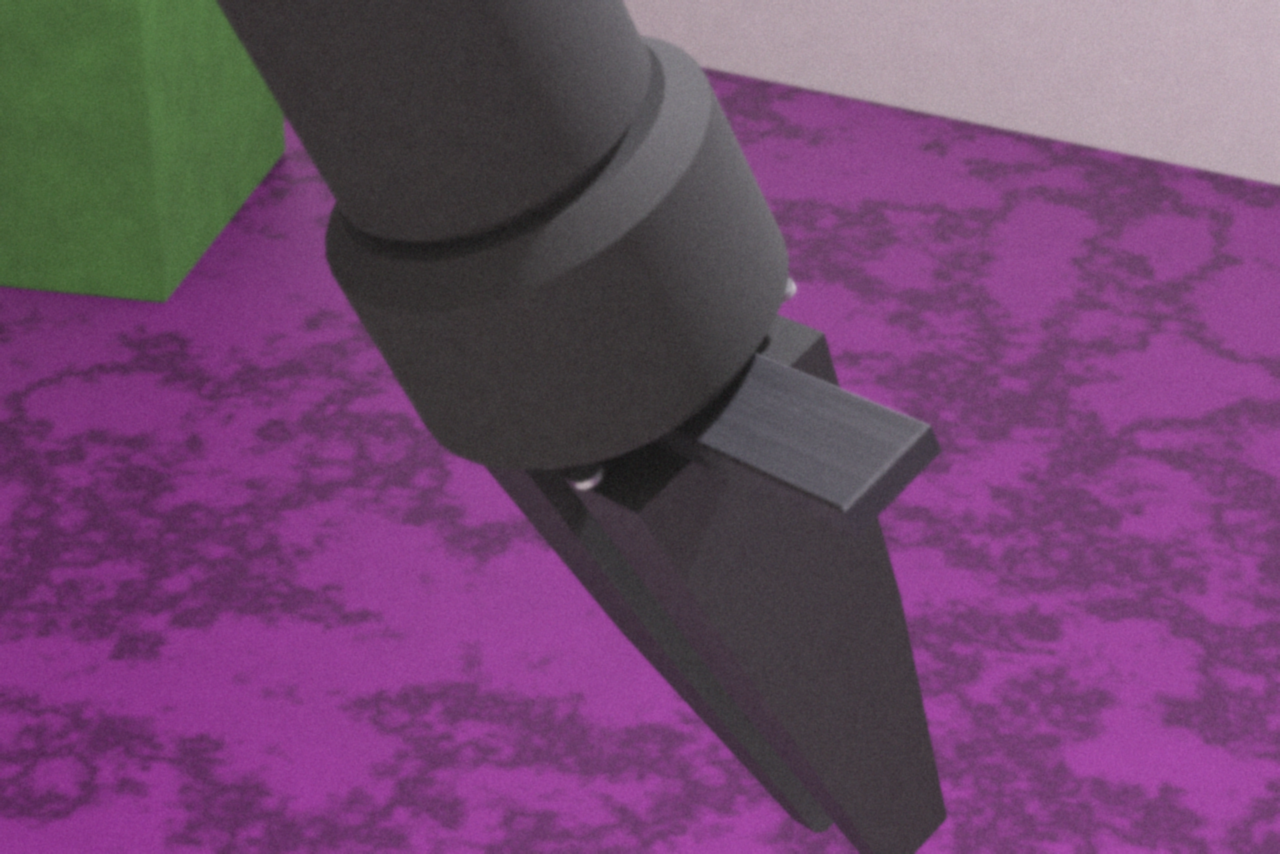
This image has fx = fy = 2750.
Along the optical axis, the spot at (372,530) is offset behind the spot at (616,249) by 2.3 metres.
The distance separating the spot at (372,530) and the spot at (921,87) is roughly 1.2 metres.
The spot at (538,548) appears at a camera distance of 2.7 metres.
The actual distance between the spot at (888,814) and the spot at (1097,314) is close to 2.7 metres.
